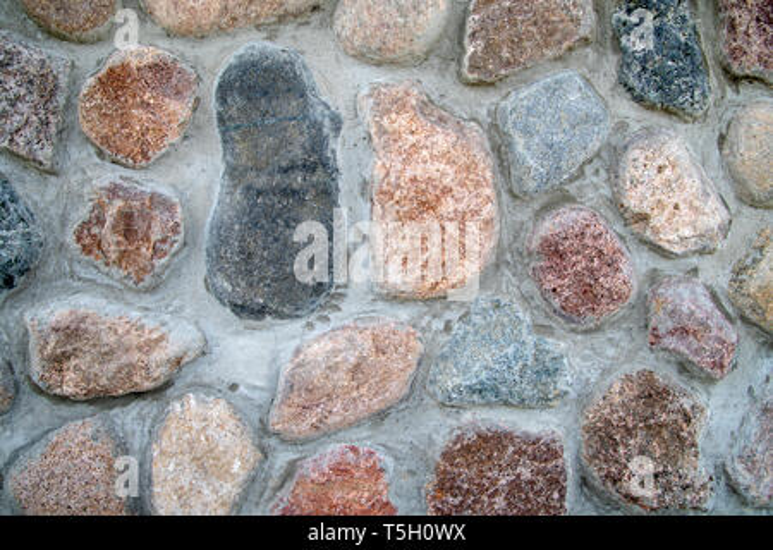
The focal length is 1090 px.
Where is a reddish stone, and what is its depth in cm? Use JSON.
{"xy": [499, 475], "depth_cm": 131.6}
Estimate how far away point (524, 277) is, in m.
1.335
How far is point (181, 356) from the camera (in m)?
1.285
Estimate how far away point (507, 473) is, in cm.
131.7
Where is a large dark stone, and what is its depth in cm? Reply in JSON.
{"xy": [272, 184], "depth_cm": 126.8}
